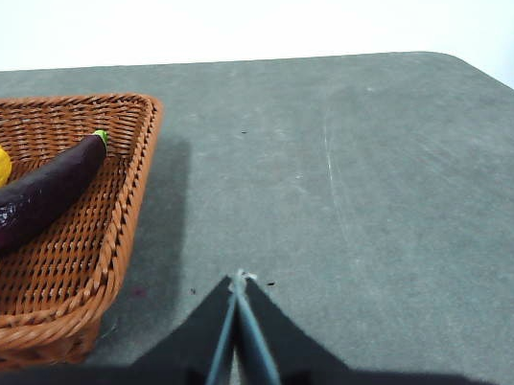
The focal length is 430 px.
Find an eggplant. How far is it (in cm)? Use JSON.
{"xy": [11, 215], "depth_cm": 28.1}
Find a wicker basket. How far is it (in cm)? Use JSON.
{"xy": [47, 288], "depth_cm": 27.7}
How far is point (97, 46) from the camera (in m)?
0.685
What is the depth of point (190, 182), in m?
0.406
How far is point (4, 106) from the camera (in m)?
0.396
